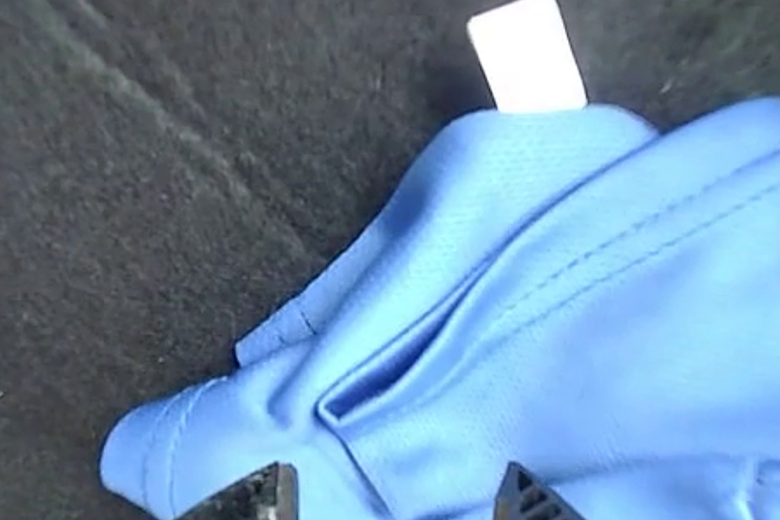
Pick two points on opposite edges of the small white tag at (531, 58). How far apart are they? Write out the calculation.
Physical size ~ 1.6 cm
Endpoints: (486, 74), (570, 46)
Apparent size = sqrt((570 - 486)**2 + (74 - 46)**2) = 89 px
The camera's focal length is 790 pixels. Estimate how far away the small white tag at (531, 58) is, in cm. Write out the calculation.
Depth = focal length * physical size / apparent size = 790 * 1.6 / 89 = 14.2 cm
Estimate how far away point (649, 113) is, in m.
0.151
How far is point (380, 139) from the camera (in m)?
0.154
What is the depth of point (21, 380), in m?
0.173
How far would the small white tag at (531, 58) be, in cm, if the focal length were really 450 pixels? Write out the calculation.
Depth = focal length * physical size / apparent size = 450 * 1.6 / 89 = 8.1 cm
